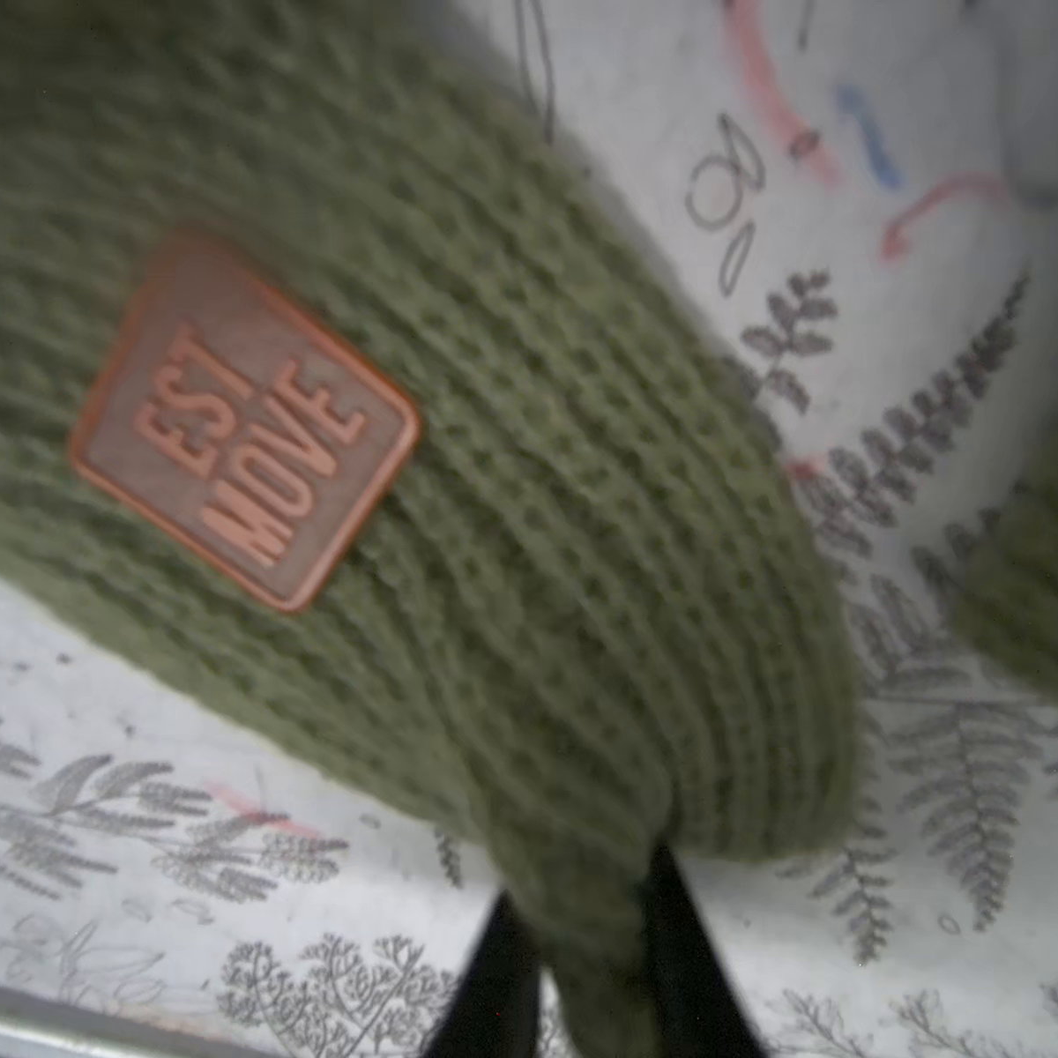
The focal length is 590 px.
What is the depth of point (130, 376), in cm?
6.1
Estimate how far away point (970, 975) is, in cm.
10.5
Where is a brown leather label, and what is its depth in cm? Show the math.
Location: (242, 428)
Edge pixels: (164, 529), (311, 318)
Span in the image = sqrt((311 - 164)^2 + (529 - 318)^2) = 257 px
Real span ≈ 2.9 cm
Depth = focal length * real span / span in the image = 590 * 2.9 / 257 = 6.7 cm
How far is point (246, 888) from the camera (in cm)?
10.2
